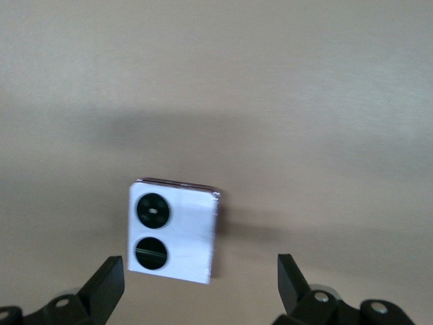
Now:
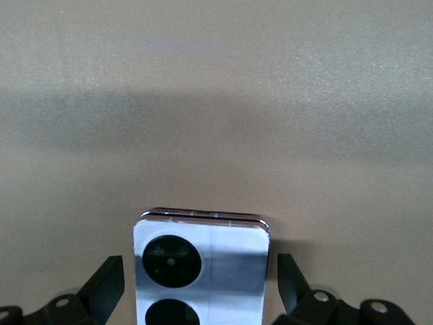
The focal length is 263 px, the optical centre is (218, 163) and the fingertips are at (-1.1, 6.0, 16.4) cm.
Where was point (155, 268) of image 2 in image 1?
[142, 214]
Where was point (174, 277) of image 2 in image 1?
[154, 221]
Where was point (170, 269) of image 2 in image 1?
[152, 216]
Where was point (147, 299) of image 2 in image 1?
[136, 236]
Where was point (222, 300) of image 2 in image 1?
[184, 240]
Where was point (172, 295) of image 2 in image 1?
[152, 234]
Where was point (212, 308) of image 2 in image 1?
[177, 245]
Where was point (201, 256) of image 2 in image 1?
[172, 208]
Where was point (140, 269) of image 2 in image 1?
[132, 215]
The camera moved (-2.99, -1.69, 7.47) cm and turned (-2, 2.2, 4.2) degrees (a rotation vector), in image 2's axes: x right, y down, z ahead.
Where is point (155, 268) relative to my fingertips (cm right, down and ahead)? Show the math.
Same point in image 1: (142, 214)
Lens distortion: small
Without the rotation = (142, 214) rotated by (2, -2.2, -4.2) degrees = (135, 211)
Parallax in y = 211 - 268 = -57 px
Pixels from centre = 211 - 163 = 48 px
Depth = (focal length * move down - pixels from centre * move ahead) / parallax = (263 * (-1.69) - 48 * 7.47) / (-57) = (-444.47 - 358.56) / (-57) = -803.03 / (-57) = 14.1 cm
Right of the camera = (x - centre x) * depth / focal length = (155 - 218) * 14.1 / 263 = -3.4 cm
Down from the camera = (y - centre y) * depth / focal length = (268 - 163) * 14.1 / 263 = 5.6 cm
Offset = (right, down, depth) - fingertips = (-3.4, 5.6, 14.1) - (-1.1, 6.0, 16.4) = (-2.3, -0.4, -2.3) cm
Would the fingertips close on that exact spot? maybe
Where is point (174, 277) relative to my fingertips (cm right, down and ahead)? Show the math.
Same point in image 1: (154, 221)
Lens distortion: small
Without the rotation = (154, 221) rotated by (2, -2.2, -4.2) degrees = (148, 217)
Parallax in y = 217 - 277 = -60 px
Pixels from centre = 217 - 163 = 54 px
Depth = (focal length * move down - pixels from centre * move ahead) / parallax = (263 * (-1.69) - 54 * 7.47) / (-60) = (-444.47 - 403.38) / (-60) = -847.85 / (-60) = 14.1 cm
Right of the camera = (x - centre x) * depth / focal length = (174 - 218) * 14.1 / 263 = -2.4 cm
Down from the camera = (y - centre y) * depth / focal length = (277 - 163) * 14.1 / 263 = 6.1 cm
Offset = (right, down, depth) - fingertips = (-2.4, 6.1, 14.1) - (-1.1, 6.0, 16.4) = (-1.3, 0.1, -2.3) cm
Would the fingertips close on that exact spot? yes
